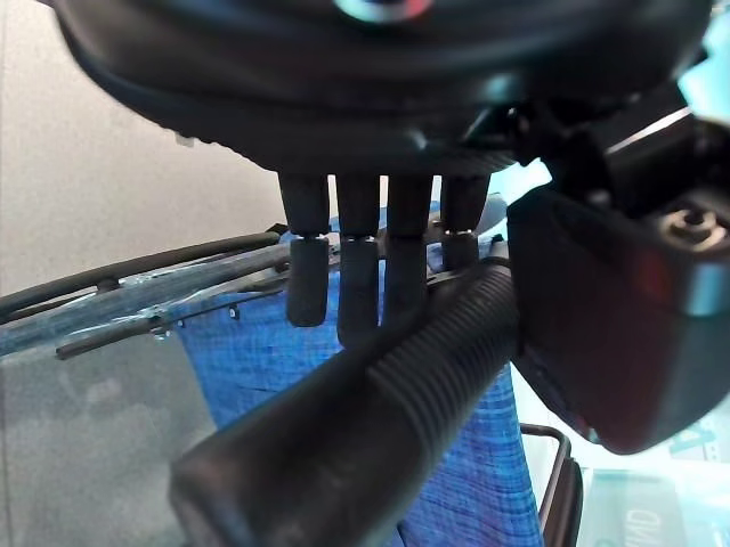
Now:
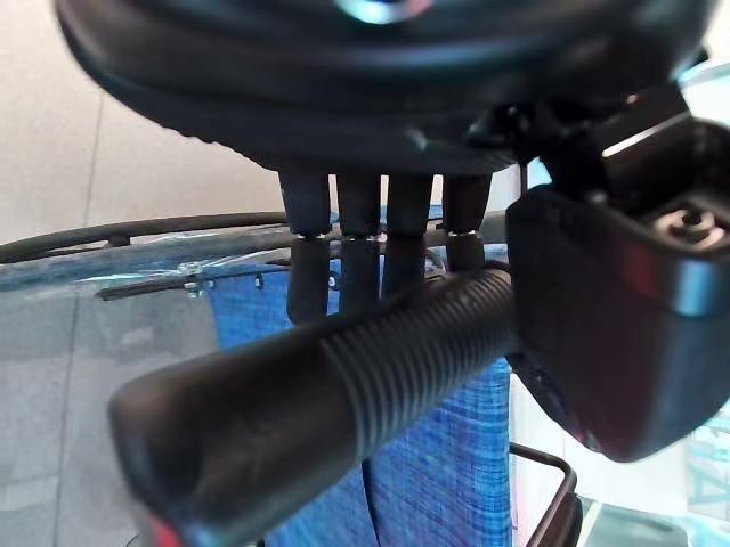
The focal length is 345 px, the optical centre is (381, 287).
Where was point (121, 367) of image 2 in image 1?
[91, 428]
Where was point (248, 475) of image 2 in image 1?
on the gripper
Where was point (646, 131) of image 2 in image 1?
moved
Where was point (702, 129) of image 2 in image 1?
on the gripper
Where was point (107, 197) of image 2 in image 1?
[49, 245]
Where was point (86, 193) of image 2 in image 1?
[24, 244]
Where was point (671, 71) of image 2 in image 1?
on the gripper
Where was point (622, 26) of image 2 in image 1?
on the gripper
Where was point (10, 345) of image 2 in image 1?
out of view
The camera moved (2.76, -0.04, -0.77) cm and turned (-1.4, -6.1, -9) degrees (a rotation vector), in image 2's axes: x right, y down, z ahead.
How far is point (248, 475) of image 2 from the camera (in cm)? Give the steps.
Same point in image 1: it moves with the camera, so can't triangulate
Estimated depth ≈ 4.6 cm
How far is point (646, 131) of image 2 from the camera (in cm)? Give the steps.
Same point in image 1: it moved, so can't triangulate
Estimated depth ≈ 5.4 cm
